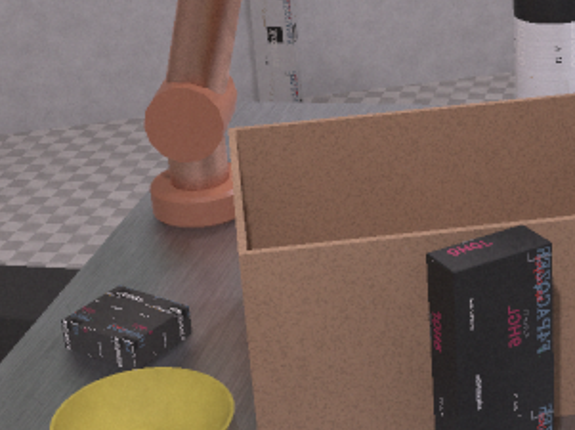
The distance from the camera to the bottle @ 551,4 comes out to 1.50 m.
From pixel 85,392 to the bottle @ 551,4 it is 0.69 m.
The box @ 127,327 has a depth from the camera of 1.23 m.
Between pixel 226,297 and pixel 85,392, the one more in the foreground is pixel 85,392.
